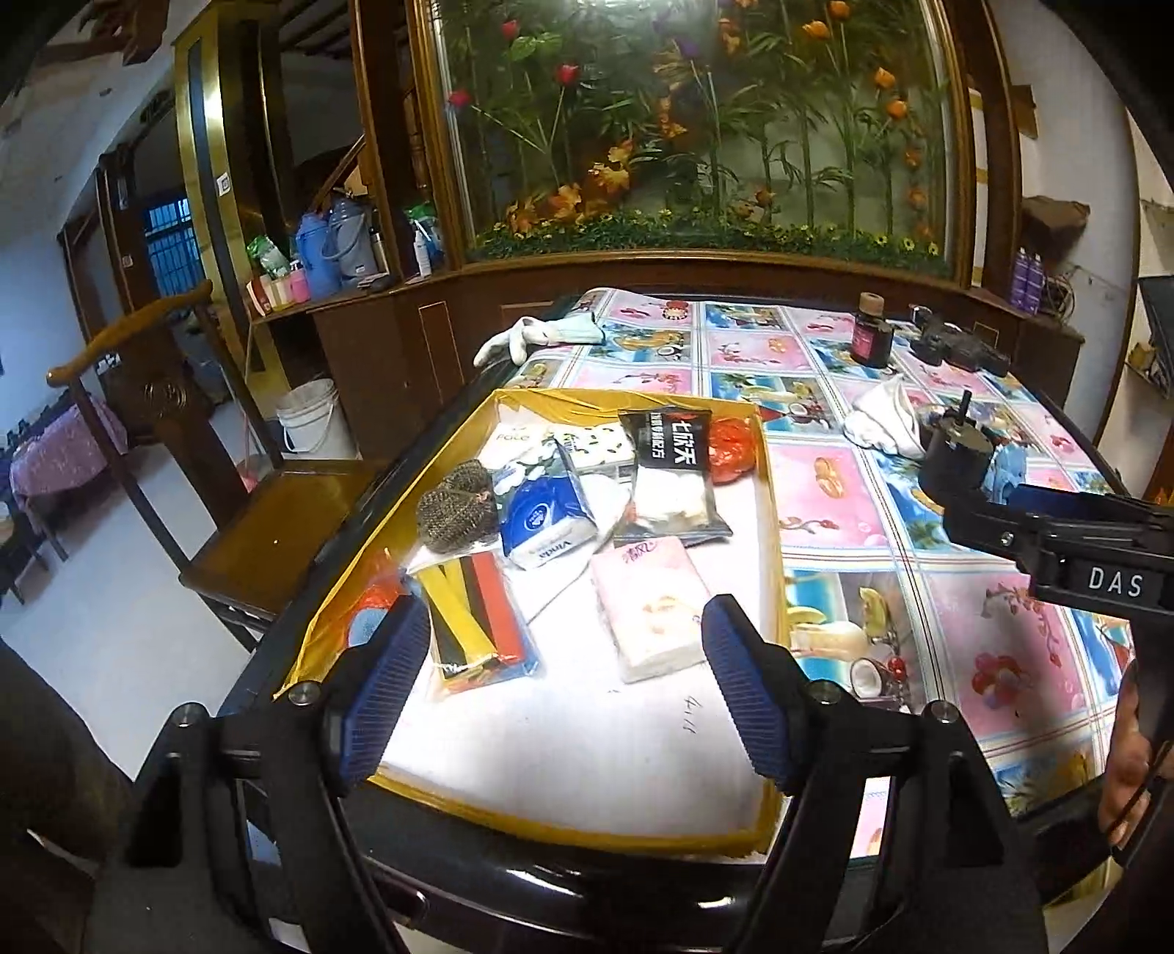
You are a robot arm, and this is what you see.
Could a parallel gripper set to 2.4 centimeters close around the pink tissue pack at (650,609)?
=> nope
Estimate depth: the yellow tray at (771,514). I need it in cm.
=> approx. 25.6 centimeters
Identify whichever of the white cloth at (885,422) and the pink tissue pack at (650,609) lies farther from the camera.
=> the white cloth
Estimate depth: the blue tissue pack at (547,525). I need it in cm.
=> approx. 26.3 centimeters
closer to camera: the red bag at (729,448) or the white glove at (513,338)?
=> the red bag
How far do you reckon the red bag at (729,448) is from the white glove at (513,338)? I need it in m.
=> approx. 0.345 meters
